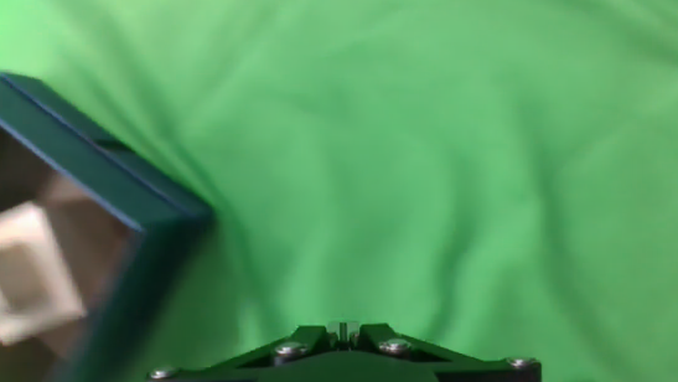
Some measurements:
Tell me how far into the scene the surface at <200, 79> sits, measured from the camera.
35.0 cm or so.

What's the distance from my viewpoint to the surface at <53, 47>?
Around 37.0 cm.

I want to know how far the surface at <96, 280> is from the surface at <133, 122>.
The distance is about 10.1 cm.

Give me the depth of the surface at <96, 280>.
Around 32.6 cm.

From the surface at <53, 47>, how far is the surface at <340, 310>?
That's roughly 25.1 cm.

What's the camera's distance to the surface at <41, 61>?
Roughly 37.3 cm.

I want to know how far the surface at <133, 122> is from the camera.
It's about 36.0 cm away.

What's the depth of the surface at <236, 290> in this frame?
About 35.6 cm.

